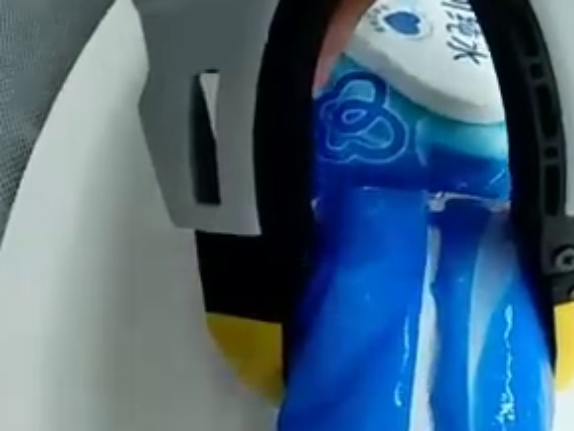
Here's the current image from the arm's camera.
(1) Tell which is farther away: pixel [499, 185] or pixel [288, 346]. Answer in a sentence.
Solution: Pixel [499, 185] lies farther out.
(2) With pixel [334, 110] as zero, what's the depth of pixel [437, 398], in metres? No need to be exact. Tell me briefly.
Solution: -0.06 meters, approximately.
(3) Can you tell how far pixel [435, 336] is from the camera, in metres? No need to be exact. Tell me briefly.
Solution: Roughly 0.08 meters.
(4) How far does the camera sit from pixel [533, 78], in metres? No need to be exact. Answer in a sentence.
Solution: Its depth is about 0.06 meters.
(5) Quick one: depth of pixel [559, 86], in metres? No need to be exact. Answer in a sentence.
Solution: It's about 0.06 meters away.
